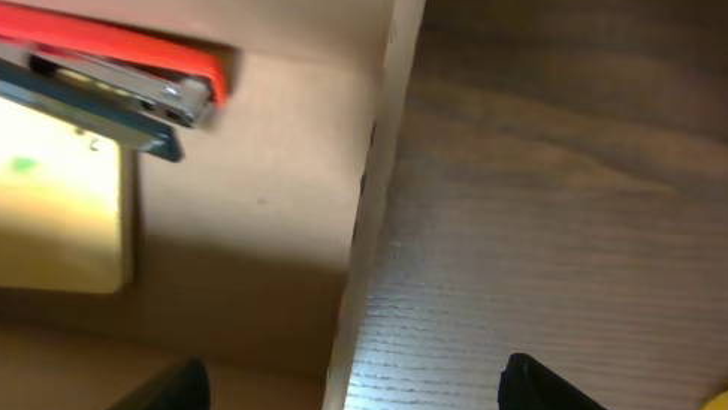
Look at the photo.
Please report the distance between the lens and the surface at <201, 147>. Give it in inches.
7.7
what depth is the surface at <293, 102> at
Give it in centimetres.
19.2
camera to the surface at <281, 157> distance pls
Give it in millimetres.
193
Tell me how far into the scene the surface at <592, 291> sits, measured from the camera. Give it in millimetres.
197
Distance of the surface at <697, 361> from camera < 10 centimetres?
No
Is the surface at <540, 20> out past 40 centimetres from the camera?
No
